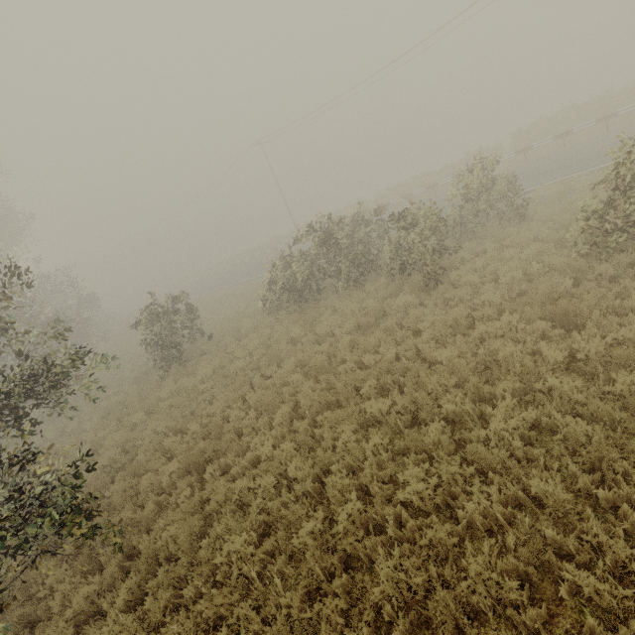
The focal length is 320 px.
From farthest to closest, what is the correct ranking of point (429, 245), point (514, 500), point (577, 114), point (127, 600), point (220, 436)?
point (577, 114)
point (429, 245)
point (220, 436)
point (127, 600)
point (514, 500)

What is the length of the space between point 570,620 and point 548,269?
7744mm

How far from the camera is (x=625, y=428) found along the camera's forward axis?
4.61 m

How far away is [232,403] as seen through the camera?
10.1m

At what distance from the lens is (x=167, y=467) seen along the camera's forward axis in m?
8.16

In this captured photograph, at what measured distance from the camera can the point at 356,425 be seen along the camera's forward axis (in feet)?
21.3

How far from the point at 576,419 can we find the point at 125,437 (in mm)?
12306

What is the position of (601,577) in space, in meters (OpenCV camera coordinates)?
(2.90, 2.66, 3.24)

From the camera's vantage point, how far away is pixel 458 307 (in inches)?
338

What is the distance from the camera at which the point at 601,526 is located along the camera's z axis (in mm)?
3646

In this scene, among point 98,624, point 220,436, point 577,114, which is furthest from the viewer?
point 577,114

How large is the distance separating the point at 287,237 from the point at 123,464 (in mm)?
32395

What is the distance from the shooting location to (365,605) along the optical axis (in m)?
3.84

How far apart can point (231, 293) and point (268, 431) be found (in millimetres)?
20327

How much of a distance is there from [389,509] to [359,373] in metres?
3.36

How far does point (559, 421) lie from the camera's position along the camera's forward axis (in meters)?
4.87

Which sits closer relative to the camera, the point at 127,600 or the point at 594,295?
the point at 127,600

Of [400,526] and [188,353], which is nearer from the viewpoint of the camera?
[400,526]

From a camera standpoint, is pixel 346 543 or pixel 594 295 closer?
pixel 346 543

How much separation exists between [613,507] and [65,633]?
907 centimetres
